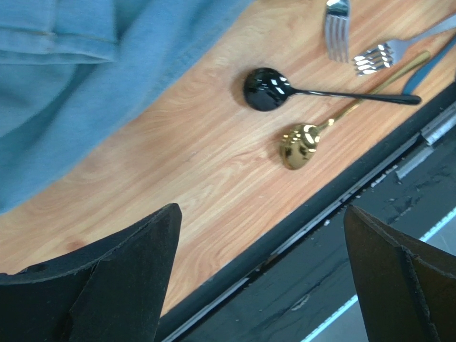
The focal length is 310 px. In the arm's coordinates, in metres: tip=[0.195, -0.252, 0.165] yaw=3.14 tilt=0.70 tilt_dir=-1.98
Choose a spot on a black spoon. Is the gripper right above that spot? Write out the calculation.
Black spoon: at (266, 89)
Going straight down, the gripper lands at: (211, 155)
Offset right in the picture ≈ 0.046 m
Offset up in the picture ≈ 0.060 m
Picture right, in the arm's axes = (cos(yaw), sin(yaw)) = (cos(3.14), sin(3.14)) = (-1.000, 0.002)
Picture up, in the arm's axes = (-sin(yaw), cos(yaw)) = (-0.002, -1.000)
Move = offset right × picture right + offset up × picture up = 0.046 × (-1.000, 0.002) + 0.060 × (-0.002, -1.000) = (-0.046, -0.060) m
New position = tip + move = (0.195, -0.252) + (-0.046, -0.060) = (0.149, -0.312) m
Distance to move = √((-0.046)² + (-0.060)²) = 0.076 m
Lined up (within 0.02 m)? 0.076 ≥ 0.02, so no
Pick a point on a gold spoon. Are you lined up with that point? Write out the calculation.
Gold spoon: at (298, 145)
Going straight down, the gripper lands at: (211, 155)
Offset right in the picture ≈ 0.078 m
Offset up in the picture ≈ 0.010 m
Picture right, in the arm's axes = (cos(yaw), sin(yaw)) = (cos(3.14), sin(3.14)) = (-1.000, 0.002)
Picture up, in the arm's axes = (-sin(yaw), cos(yaw)) = (-0.002, -1.000)
Move = offset right × picture right + offset up × picture up = 0.078 × (-1.000, 0.002) + 0.010 × (-0.002, -1.000) = (-0.078, -0.010) m
New position = tip + move = (0.195, -0.252) + (-0.078, -0.010) = (0.117, -0.262) m
Distance to move = √((-0.078)² + (-0.010)²) = 0.079 m
Lined up (within 0.02 m)? 0.079 ≥ 0.02, so no
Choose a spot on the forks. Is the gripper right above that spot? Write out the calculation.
Forks: at (382, 52)
Going straight down, the gripper lands at: (211, 155)
Offset right in the picture ≈ 0.180 m
Offset up in the picture ≈ 0.100 m
Picture right, in the arm's axes = (cos(yaw), sin(yaw)) = (cos(3.14), sin(3.14)) = (-1.000, 0.002)
Picture up, in the arm's axes = (-sin(yaw), cos(yaw)) = (-0.002, -1.000)
Move = offset right × picture right + offset up × picture up = 0.180 × (-1.000, 0.002) + 0.100 × (-0.002, -1.000) = (-0.180, -0.100) m
New position = tip + move = (0.195, -0.252) + (-0.180, -0.100) = (0.015, -0.352) m
Distance to move = √((-0.180)² + (-0.100)²) = 0.206 m
Lined up (within 0.02 m)? 0.206 ≥ 0.02, so no
